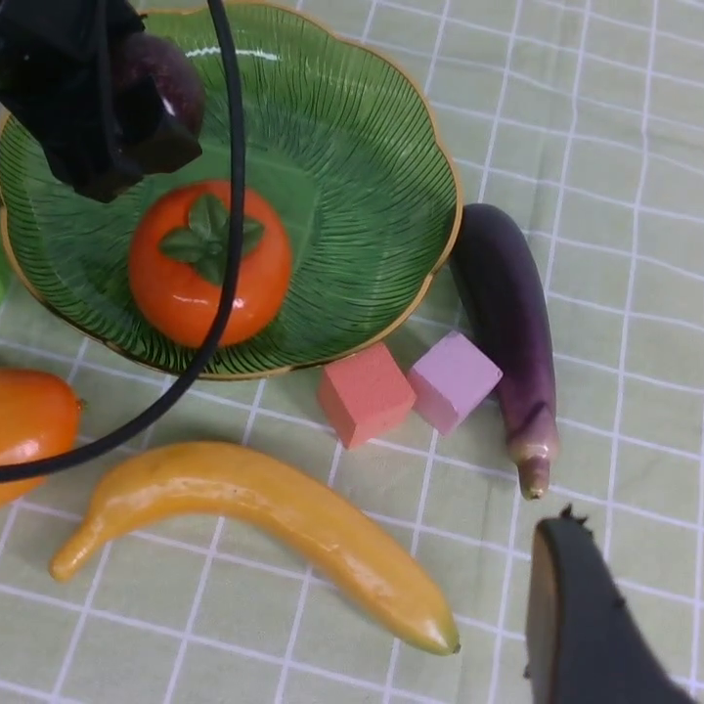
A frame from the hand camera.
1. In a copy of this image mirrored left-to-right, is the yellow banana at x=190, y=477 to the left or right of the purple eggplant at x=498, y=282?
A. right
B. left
A.
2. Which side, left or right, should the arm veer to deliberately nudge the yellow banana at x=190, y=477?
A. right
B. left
B.
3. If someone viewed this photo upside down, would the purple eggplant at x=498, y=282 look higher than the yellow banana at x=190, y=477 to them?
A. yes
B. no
B.
